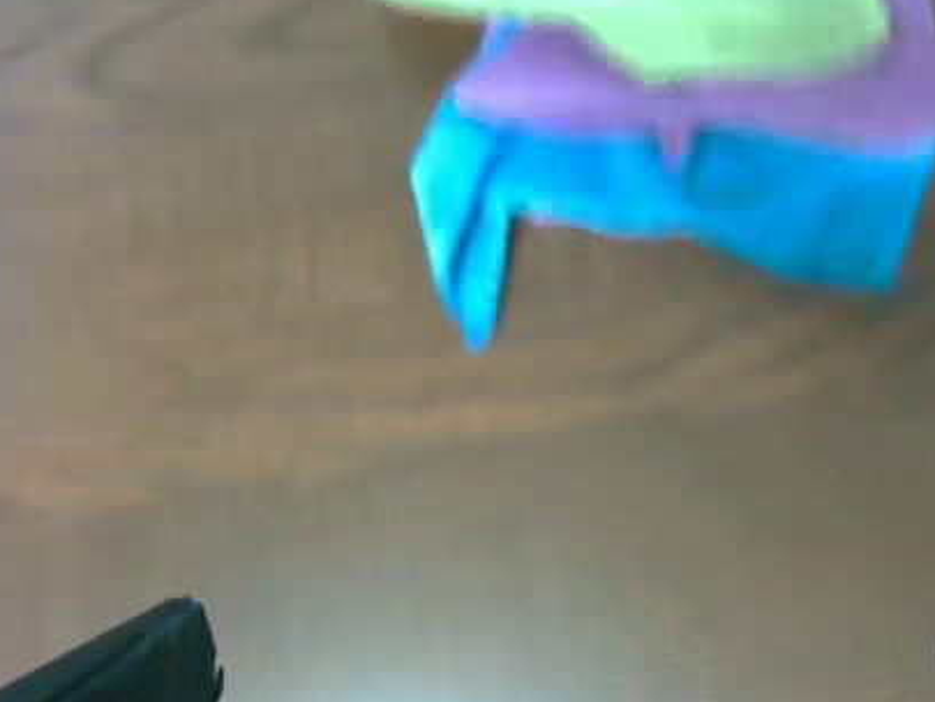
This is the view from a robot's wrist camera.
- the blue cloth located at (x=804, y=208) side-to-side offset relative to the gripper: right by 107 mm
- wrist cam up-down from the tool axis to the blue cloth: up by 2 mm
- end effector to the blue cloth axial: 269 mm
